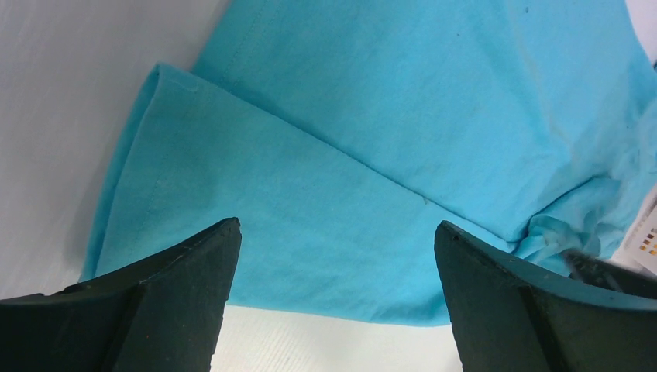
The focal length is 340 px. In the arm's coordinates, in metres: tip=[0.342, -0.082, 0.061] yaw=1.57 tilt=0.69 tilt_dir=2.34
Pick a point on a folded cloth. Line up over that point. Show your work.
Folded cloth: at (325, 178)
Going straight down, the gripper lands at: (291, 191)
Gap right in the image ≈ 0.022 m
Gap up in the image ≈ 0.003 m
Image right, in the arm's axes = (cos(yaw), sin(yaw)) = (cos(1.57), sin(1.57)) = (0.001, 1.000)
Image up, in the arm's axes = (-sin(yaw), cos(yaw)) = (-1.000, 0.001)
Move = gap right · image right + gap up · image up = 0.022 · (0.001, 1.000) + 0.003 · (-1.000, 0.001) = (-0.003, 0.022) m
Goal = tip + move = (0.342, -0.082) + (-0.003, 0.022) = (0.339, -0.060) m
Distance to move = √((-0.003)² + 0.022²) = 0.022 m
Lined up before the move (within 0.02 m)? 0.022 ≥ 0.02, so no
